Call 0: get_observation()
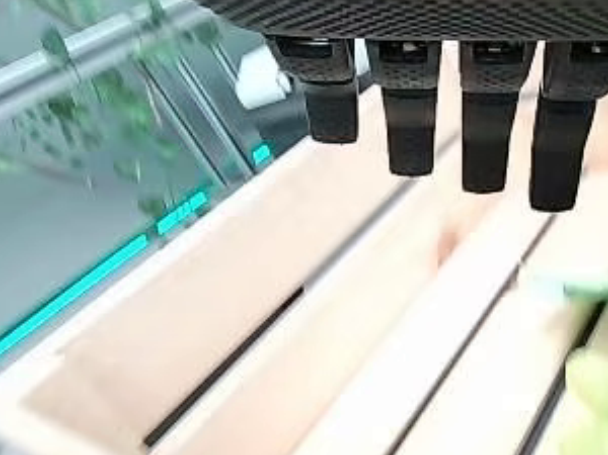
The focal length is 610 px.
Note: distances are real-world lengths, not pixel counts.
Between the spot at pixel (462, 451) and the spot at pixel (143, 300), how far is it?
16.4 centimetres
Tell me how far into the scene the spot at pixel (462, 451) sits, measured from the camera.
23.8 centimetres
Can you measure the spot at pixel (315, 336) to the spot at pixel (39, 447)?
15.5 centimetres
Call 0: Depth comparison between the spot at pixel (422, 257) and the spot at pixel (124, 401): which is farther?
the spot at pixel (422, 257)
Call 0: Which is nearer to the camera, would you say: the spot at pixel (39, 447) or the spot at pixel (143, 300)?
the spot at pixel (39, 447)
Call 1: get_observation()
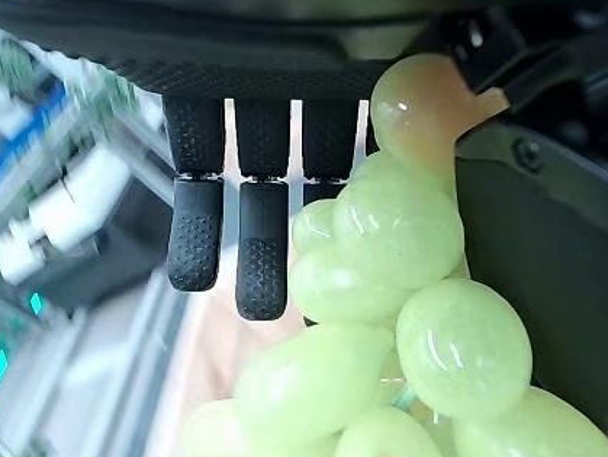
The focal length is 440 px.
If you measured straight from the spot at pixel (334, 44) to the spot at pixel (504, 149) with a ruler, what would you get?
2.9 centimetres
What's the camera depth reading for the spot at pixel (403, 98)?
8.6 centimetres
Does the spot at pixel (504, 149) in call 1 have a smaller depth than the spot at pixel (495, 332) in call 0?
yes
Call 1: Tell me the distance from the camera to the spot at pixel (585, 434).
7.0 centimetres
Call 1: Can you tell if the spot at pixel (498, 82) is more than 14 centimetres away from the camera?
no
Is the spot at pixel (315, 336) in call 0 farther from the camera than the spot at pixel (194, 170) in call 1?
yes
